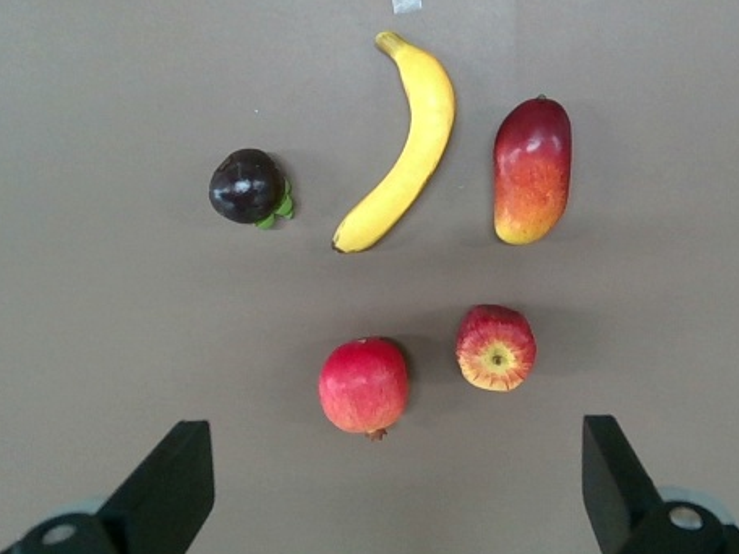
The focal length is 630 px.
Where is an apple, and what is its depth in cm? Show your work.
Pixel: (495, 337)
Edge pixels: (495, 305), (495, 391)
Span in pixels = 391 - 305 = 86 px
True span ≈ 7.1 cm
Distance = focal length × true span / span in pixels = 630 × 7.1 / 86 = 52.0 cm
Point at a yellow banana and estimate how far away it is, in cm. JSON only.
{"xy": [368, 221], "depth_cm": 52.3}
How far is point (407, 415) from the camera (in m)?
0.58
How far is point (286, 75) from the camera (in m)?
0.54
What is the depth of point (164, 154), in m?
0.55
